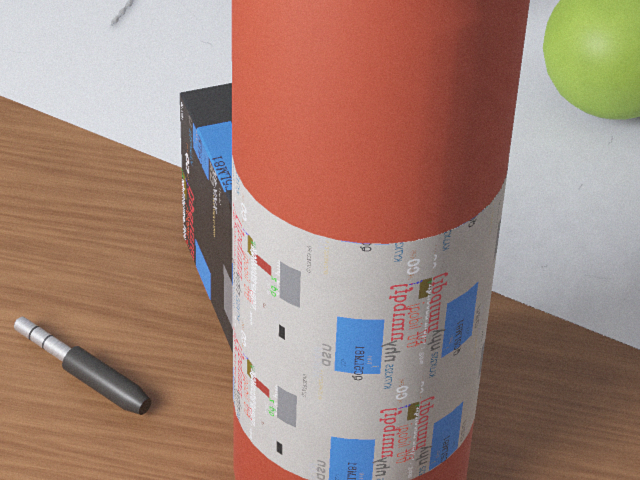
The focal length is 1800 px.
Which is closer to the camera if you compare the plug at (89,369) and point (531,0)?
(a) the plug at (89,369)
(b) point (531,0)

a

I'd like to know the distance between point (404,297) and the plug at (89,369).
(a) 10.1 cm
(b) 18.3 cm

b

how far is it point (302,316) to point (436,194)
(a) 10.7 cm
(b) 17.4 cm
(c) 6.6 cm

c

